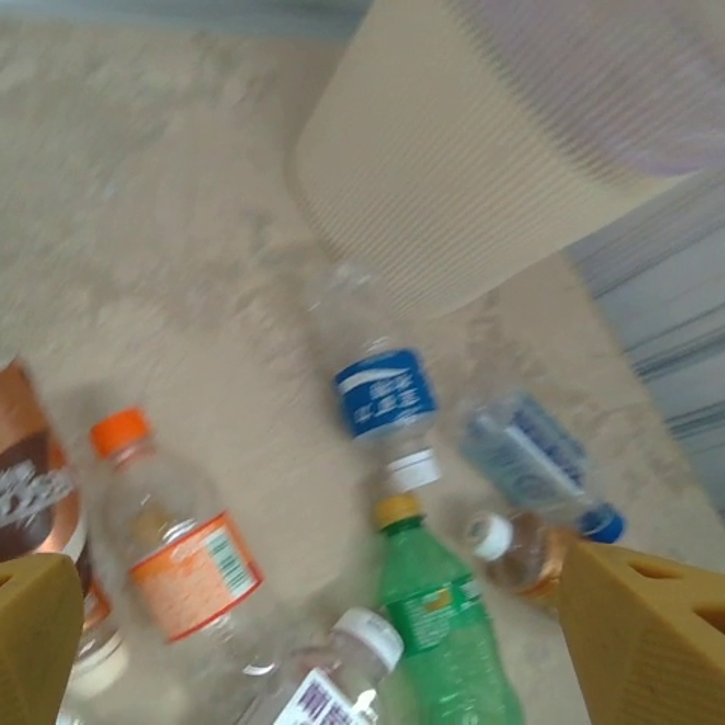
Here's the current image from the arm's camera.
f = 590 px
In which direction, leftward or rightward from the camera, would a sideways sweep of the green bottle at (431, 603) bring it into contact with the blue cap at (603, 524)?
Answer: rightward
From the camera's view, does the green bottle at (431, 603) add to the count of things on the gripper's left side?
Answer: no
If the white cap at (361, 623) is tapped gently on its right side as the camera sees it, so it shifts a bit, are the blue cap at (603, 524) and the white cap at (361, 623) further apart or closer together afterwards?
Answer: further apart
